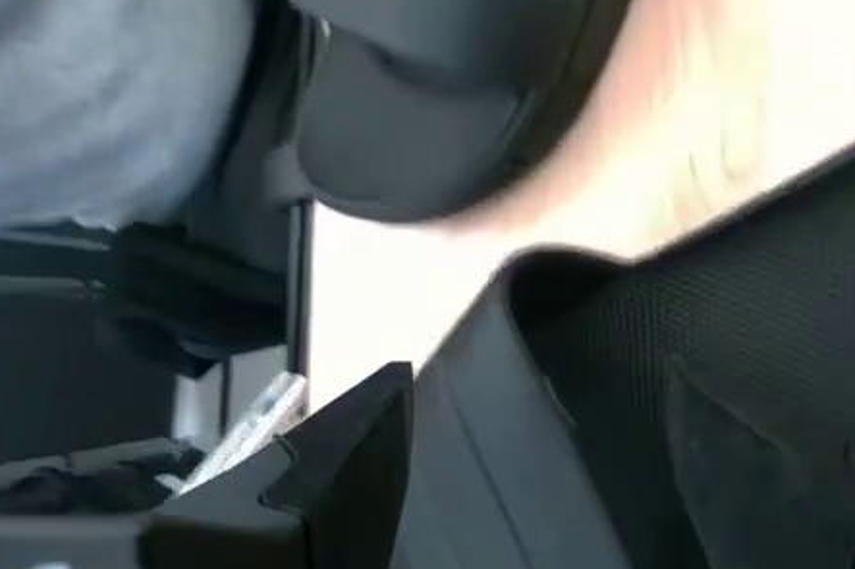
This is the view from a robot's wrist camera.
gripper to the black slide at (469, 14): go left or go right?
left
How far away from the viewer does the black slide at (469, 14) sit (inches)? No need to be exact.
7 inches
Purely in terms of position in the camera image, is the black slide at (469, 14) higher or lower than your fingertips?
higher
